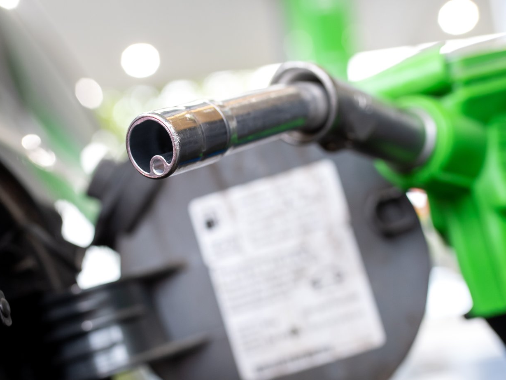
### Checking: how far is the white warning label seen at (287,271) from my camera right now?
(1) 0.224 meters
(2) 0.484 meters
(2)

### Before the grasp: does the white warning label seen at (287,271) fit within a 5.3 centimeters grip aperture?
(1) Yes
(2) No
(2)

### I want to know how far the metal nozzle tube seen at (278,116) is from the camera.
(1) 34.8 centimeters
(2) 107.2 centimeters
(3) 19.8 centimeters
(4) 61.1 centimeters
(1)

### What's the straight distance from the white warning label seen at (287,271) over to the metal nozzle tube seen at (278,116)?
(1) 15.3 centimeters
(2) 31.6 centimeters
(1)

